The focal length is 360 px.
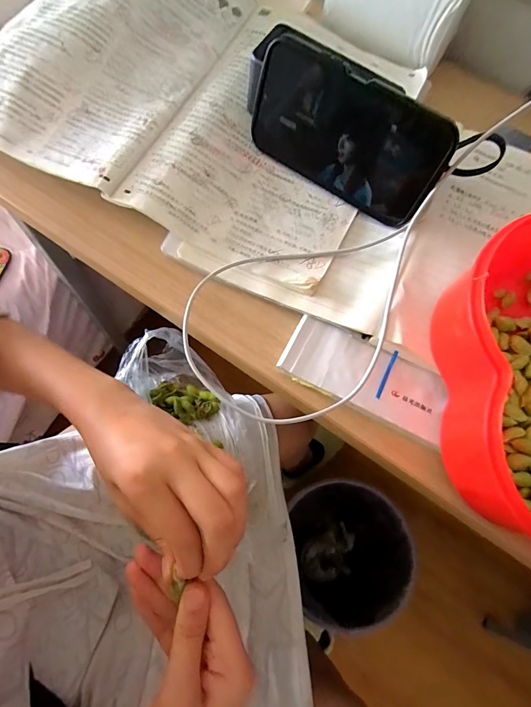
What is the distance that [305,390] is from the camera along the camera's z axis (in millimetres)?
289

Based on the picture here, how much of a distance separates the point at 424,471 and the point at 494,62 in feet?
1.487

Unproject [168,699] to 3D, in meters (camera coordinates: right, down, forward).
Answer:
(-0.052, 0.186, 0.171)

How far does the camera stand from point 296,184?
0.354 metres

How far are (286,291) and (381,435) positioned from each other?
14.2 cm

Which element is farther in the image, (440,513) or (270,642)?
(440,513)

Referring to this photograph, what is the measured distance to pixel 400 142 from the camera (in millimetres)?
299

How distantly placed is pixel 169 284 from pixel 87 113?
18.5 centimetres

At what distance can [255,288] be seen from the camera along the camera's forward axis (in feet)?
1.034

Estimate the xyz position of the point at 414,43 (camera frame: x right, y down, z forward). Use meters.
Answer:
(0.149, -0.311, 0.405)

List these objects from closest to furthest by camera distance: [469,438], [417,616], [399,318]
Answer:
[469,438], [399,318], [417,616]

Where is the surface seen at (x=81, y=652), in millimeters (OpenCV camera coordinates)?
(-197, 320, 340)

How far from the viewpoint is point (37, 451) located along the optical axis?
0.426m

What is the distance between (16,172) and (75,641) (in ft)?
1.550

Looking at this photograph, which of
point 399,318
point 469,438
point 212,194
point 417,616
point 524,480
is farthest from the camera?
point 417,616

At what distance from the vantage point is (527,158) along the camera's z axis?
37.4cm

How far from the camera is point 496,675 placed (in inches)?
32.81

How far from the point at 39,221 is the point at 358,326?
1.004 feet

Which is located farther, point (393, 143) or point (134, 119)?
point (134, 119)

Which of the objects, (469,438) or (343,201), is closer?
(469,438)

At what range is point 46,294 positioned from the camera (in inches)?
23.53

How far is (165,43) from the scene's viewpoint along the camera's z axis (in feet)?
1.253

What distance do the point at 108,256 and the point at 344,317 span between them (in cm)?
21.7
